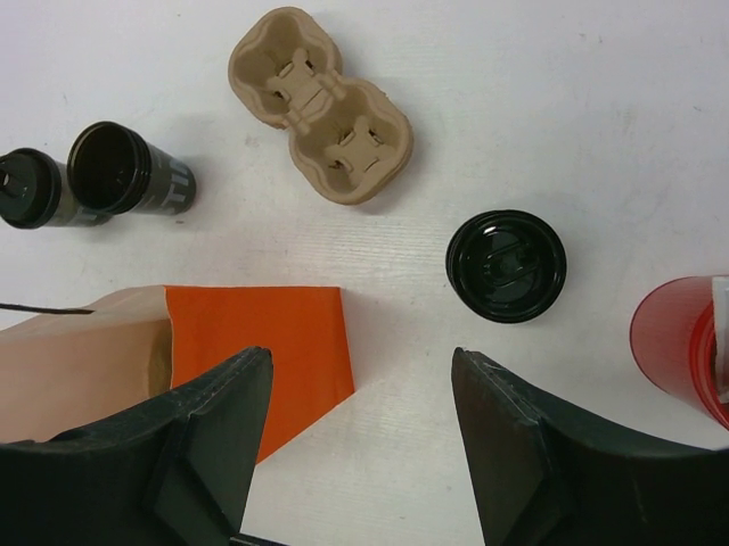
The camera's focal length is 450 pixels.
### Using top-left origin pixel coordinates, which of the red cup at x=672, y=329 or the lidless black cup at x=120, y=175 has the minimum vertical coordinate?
the lidless black cup

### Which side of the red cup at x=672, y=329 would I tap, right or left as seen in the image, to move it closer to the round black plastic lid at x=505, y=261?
right

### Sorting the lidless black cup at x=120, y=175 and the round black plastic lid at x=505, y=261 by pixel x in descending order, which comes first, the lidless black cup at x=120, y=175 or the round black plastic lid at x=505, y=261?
the round black plastic lid

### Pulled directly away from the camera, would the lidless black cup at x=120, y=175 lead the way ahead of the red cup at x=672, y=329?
yes

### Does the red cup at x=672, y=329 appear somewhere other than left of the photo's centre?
yes

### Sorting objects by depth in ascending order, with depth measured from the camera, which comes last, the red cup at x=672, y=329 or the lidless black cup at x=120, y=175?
the lidless black cup

